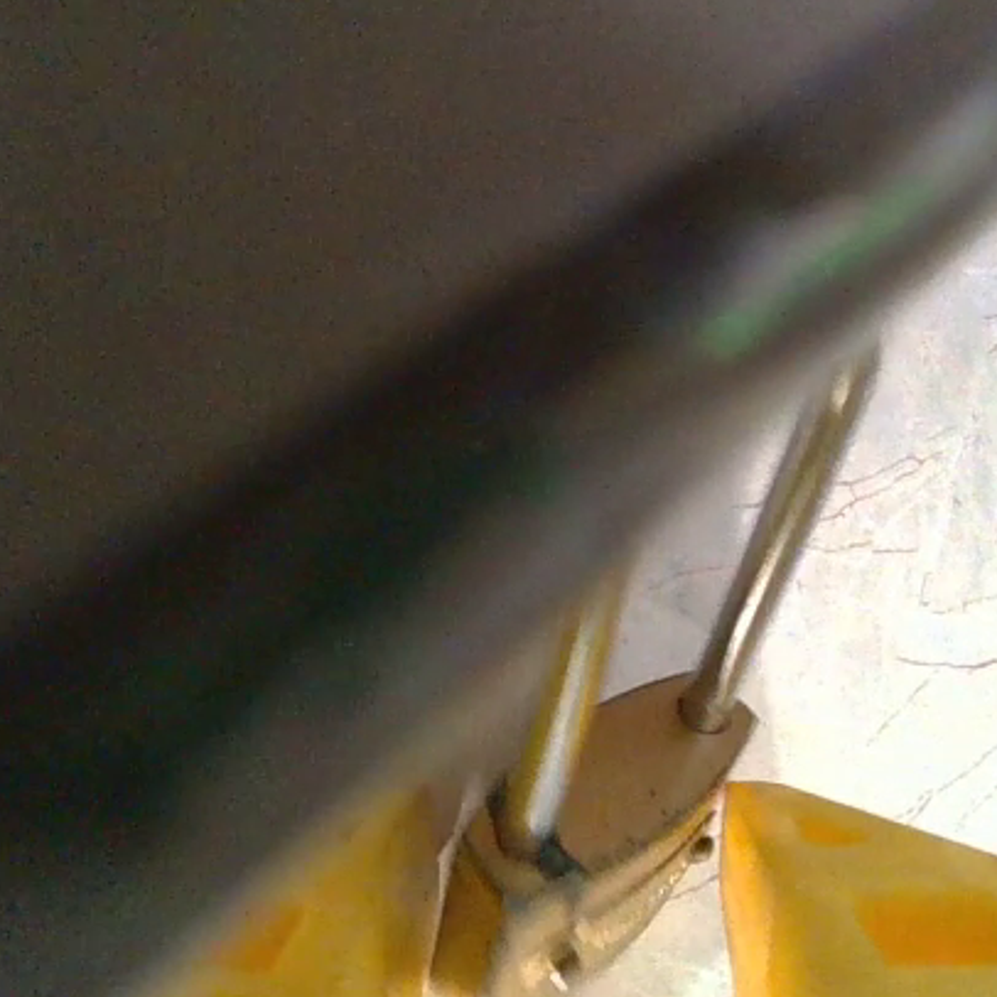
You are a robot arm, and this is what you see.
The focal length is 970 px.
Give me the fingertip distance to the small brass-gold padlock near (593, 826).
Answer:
0.018 m
